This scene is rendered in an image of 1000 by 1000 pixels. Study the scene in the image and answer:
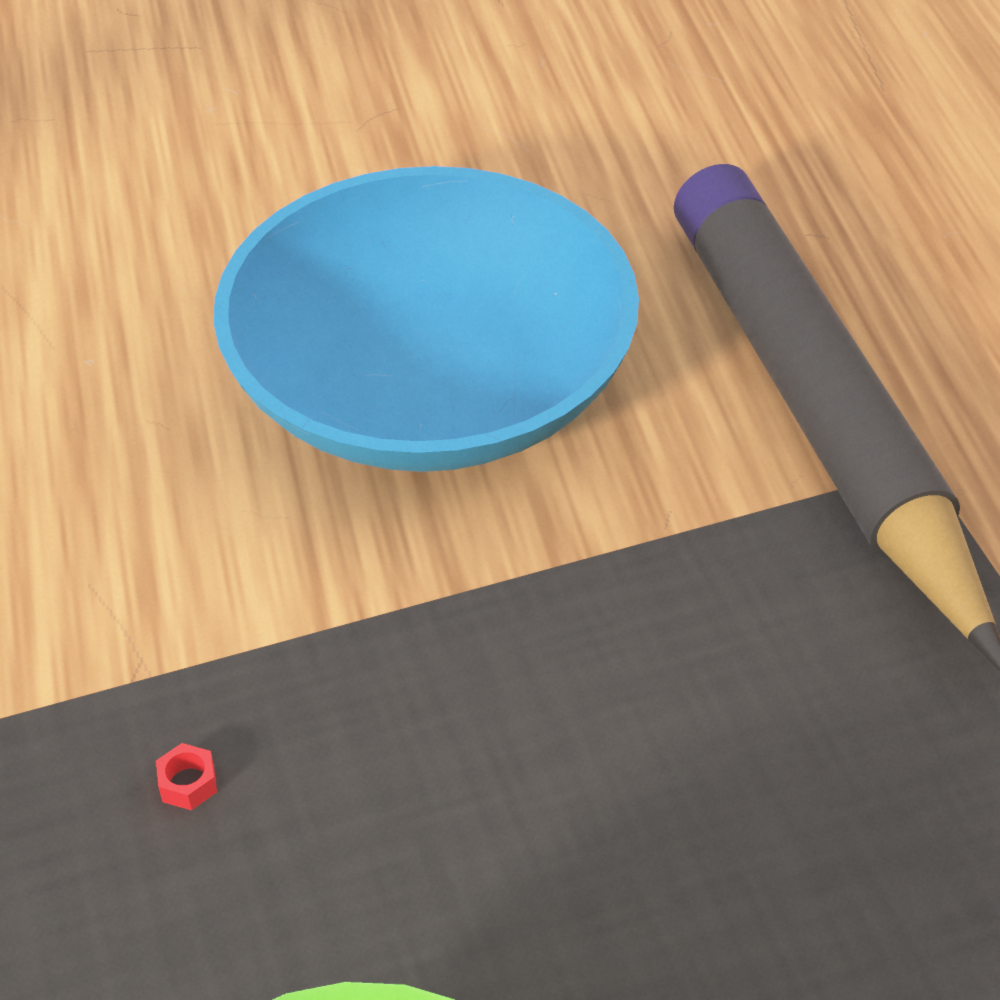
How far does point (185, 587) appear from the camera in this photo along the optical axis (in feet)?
1.18

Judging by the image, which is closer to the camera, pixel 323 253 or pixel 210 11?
pixel 323 253

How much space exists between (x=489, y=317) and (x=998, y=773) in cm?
14.8

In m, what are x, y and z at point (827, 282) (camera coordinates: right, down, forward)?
(0.074, -0.049, 0.418)

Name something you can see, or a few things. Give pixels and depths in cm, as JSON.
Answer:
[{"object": "marker", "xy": [835, 396], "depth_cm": 36.8}]

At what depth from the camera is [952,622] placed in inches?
13.46

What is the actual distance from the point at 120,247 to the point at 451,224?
0.259ft

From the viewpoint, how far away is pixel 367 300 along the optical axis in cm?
40.8

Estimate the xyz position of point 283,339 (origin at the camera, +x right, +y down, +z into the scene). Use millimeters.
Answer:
(-46, -34, 394)

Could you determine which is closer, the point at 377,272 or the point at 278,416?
the point at 278,416

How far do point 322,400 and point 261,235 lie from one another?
0.127ft

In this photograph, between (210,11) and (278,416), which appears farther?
(210,11)

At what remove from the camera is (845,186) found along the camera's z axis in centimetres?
44.0

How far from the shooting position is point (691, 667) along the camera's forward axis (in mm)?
346

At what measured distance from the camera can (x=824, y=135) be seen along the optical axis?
454 mm

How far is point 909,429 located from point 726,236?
66 millimetres

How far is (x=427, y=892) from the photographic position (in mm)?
314

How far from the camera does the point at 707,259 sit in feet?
1.34
